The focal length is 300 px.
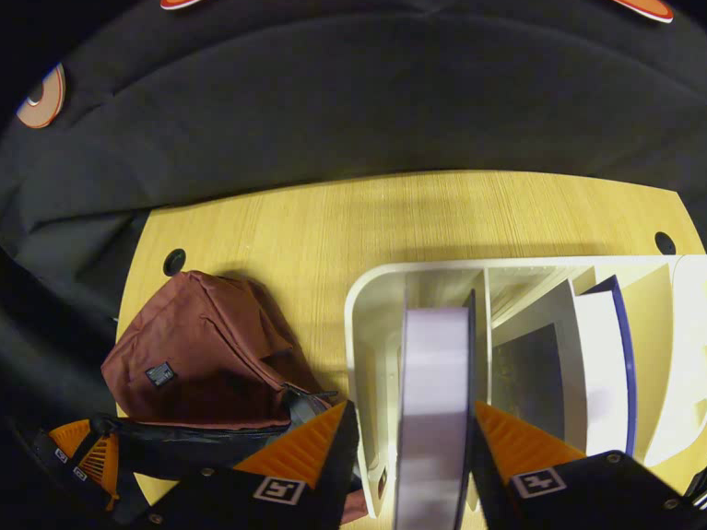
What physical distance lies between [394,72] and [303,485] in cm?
31.0

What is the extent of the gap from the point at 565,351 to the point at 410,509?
0.11 metres

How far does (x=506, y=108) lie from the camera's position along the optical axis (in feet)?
0.80

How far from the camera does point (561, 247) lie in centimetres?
35.1

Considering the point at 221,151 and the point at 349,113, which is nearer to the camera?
the point at 349,113

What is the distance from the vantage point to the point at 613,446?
68 millimetres

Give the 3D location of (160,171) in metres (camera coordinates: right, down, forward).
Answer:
(-0.298, -0.163, 0.365)

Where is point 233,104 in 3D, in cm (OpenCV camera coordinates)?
(-13.2, -19.0, 25.3)

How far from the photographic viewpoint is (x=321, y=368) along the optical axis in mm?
347

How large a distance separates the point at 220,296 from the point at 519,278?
276mm

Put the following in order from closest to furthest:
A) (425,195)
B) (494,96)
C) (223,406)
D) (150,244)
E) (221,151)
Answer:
(494,96) → (223,406) → (221,151) → (425,195) → (150,244)

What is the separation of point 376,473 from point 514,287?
0.657ft

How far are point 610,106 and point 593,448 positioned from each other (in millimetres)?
353

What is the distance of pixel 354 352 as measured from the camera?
7.07 inches

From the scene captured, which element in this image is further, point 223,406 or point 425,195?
point 425,195

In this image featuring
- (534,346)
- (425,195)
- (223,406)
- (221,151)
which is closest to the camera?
(534,346)

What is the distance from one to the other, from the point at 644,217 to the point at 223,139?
0.67 meters

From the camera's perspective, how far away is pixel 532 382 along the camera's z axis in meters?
0.15

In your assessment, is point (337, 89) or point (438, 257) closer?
point (337, 89)

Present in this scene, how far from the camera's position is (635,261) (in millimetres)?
149

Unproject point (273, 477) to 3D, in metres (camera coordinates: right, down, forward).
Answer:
(-0.028, 0.071, 0.066)

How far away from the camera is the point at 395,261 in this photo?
0.39 m

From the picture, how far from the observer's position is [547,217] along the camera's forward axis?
37.3 cm
